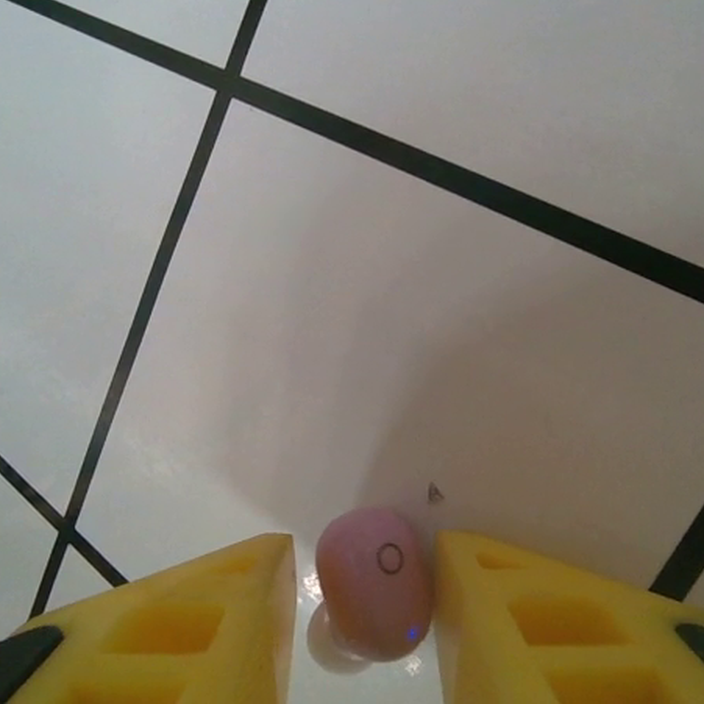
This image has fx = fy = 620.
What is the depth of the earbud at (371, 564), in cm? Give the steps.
True size ≈ 2.2 cm
Endpoints: (361, 507), (389, 661)
Size in pixels = √((389 - 361)² + (661 - 507)²) = 157 px
Distance = focal length · true size / size in pixels = 620 · 2.2 / 157 = 8.7 cm
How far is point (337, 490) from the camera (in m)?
0.102
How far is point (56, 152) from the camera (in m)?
0.133
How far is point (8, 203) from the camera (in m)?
0.142
